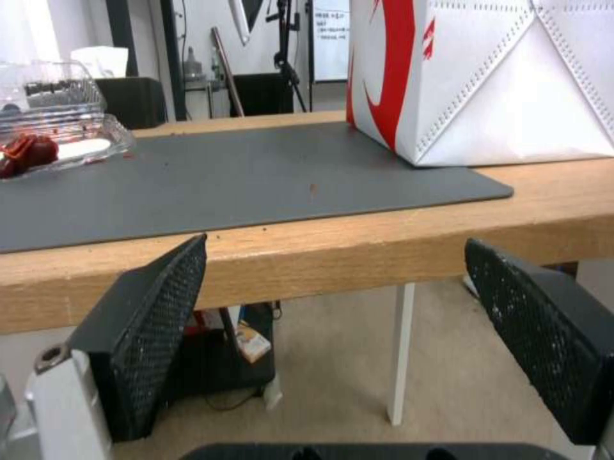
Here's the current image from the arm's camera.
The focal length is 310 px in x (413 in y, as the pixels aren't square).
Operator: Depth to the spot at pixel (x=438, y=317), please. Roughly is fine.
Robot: 1.4 meters.
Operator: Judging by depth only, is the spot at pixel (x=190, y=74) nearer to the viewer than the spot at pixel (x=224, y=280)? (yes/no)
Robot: No.
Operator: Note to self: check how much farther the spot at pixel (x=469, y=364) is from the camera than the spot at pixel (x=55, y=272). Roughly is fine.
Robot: 1.1 meters.
